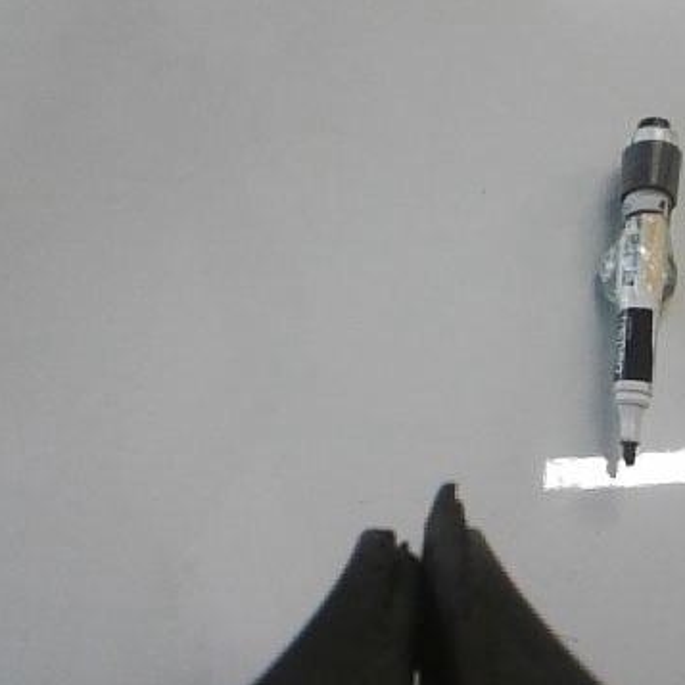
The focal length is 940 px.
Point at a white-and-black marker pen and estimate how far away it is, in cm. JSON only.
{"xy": [639, 265], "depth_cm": 35.3}
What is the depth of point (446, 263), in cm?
38.8
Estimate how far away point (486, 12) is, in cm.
40.6
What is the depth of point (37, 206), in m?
0.407
